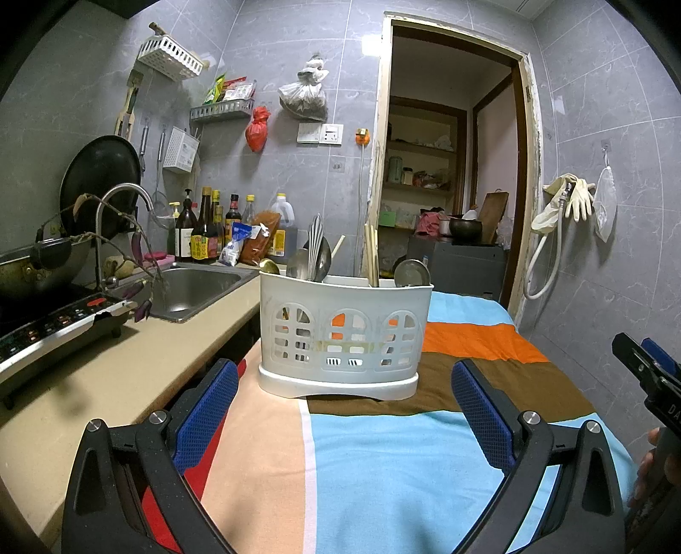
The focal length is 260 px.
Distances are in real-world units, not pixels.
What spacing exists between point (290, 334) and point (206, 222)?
0.729 meters

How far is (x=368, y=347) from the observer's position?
25.6 centimetres

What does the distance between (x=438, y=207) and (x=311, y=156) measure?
1600 millimetres

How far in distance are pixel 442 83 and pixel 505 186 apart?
1.237 meters

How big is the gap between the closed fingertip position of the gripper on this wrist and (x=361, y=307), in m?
0.118

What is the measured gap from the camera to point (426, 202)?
85.15 inches

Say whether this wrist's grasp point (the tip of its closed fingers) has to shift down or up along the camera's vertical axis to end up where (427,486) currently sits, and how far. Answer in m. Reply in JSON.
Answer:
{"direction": "down", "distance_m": 0.118}

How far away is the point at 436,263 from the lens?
1336 millimetres

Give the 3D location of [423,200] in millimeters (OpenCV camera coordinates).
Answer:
(727, -776, 2161)

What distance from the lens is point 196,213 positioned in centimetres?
82.3

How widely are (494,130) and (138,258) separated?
6.934 feet

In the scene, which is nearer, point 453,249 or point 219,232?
point 219,232

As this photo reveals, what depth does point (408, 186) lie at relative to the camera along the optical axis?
210.9 cm

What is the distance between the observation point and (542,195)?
85.0 centimetres

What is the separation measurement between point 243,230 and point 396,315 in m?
0.763

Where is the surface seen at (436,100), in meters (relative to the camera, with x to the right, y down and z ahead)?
(0.844, -1.669, 1.785)

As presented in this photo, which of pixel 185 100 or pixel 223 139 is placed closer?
pixel 185 100

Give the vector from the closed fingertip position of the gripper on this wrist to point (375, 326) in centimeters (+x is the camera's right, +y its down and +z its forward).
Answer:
(3.2, 0.3, 12.1)

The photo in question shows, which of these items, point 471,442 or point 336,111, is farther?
point 336,111

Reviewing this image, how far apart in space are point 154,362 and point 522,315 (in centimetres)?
129.4

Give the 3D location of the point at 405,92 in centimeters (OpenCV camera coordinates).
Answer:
(56.2, -173.3, 179.5)

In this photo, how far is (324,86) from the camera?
815 mm

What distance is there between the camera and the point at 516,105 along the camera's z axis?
2.790 feet

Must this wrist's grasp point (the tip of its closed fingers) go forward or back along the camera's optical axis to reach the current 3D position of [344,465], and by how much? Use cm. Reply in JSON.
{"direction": "forward", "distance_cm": 4.2}

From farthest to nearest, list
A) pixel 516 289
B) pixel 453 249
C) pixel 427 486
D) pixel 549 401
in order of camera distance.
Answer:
pixel 453 249, pixel 516 289, pixel 549 401, pixel 427 486

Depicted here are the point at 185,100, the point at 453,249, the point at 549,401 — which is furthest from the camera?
the point at 453,249

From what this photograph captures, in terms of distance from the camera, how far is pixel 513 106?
1.093 meters
